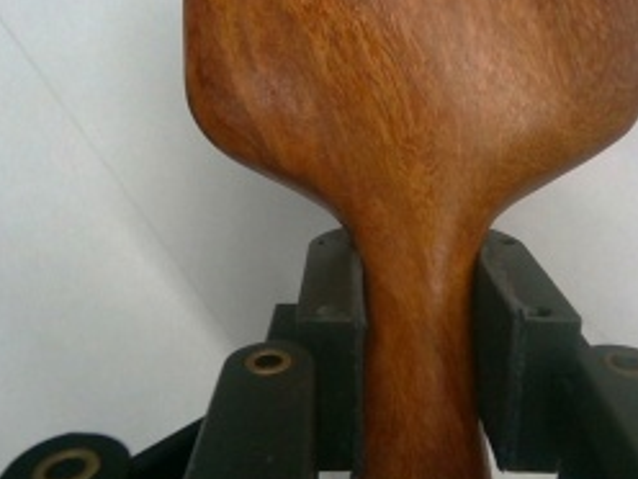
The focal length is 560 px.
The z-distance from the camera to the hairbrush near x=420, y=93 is 8.1 cm.
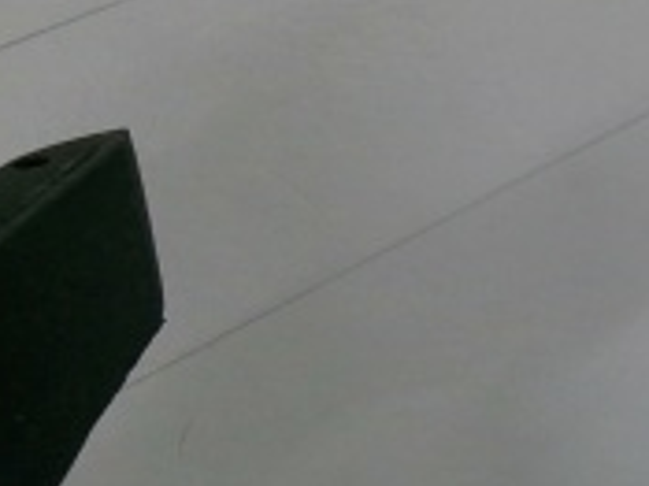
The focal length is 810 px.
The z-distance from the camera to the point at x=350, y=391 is 17.9 cm.
